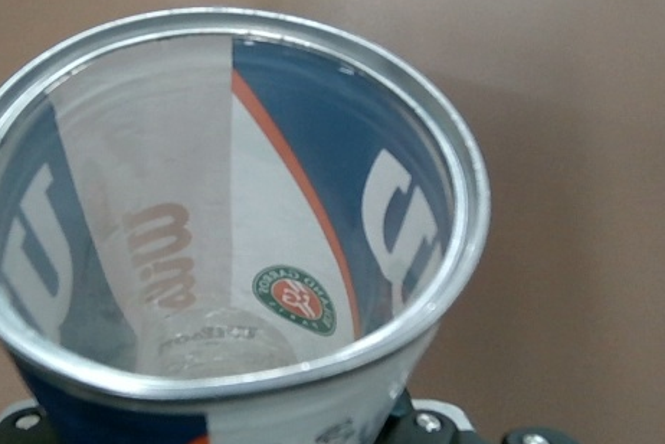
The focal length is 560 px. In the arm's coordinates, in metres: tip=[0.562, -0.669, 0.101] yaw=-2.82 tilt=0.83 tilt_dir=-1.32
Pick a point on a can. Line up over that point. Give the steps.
Can: pixel (220, 211)
Spot straight below the gripper: (242, 386)
Error right in the picture ≈ -0.007 m
Error up in the picture ≈ 0.024 m
Picture right, in the arm's axes = (cos(yaw), sin(yaw)) = (cos(-2.82), sin(-2.82)) = (-0.949, -0.316)
Picture up, in the arm's axes = (-sin(yaw), cos(yaw)) = (0.316, -0.949)
Move = error right × picture right + error up × picture up = -0.007 × (-0.949, -0.316) + 0.024 × (0.316, -0.949) = (0.014, -0.021) m
New position = tip + move = (0.562, -0.669) + (0.014, -0.021) = (0.576, -0.690) m
Distance to move = √(0.014² + (-0.021)²) = 0.025 m
Lined up before moving (within 0.02 m)? 0.025 ≥ 0.02, so no
